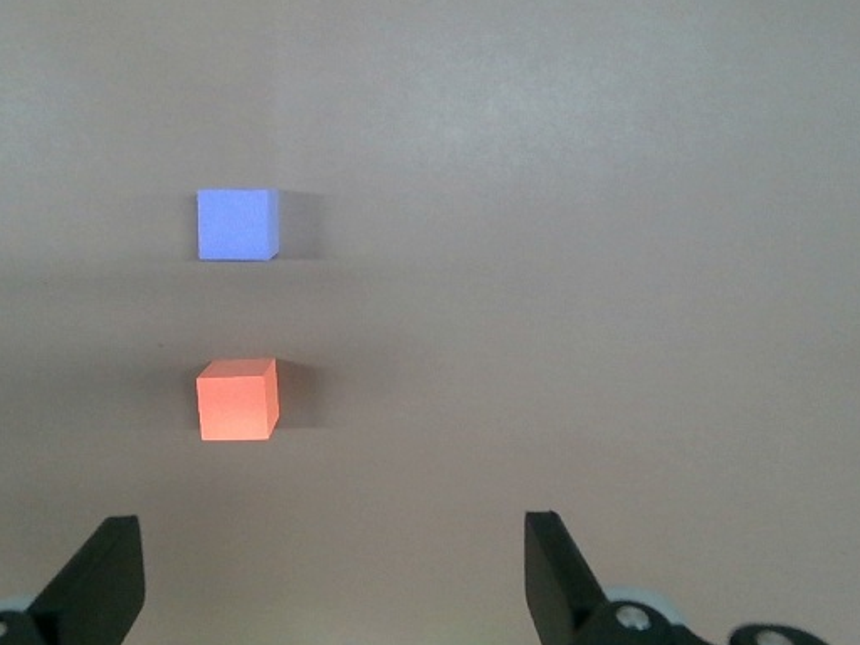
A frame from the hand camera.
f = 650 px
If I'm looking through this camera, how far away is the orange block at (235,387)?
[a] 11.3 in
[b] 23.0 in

b

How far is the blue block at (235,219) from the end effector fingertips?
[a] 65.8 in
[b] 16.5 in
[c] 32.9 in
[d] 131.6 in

b

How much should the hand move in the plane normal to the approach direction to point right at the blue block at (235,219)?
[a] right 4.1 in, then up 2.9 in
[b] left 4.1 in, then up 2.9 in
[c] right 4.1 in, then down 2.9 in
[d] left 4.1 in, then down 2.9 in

b

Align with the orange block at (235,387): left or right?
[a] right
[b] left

b

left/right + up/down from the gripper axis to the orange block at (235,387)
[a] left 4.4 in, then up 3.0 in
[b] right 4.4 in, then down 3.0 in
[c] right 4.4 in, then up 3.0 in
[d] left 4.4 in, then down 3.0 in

d

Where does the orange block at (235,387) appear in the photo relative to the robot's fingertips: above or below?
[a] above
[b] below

a

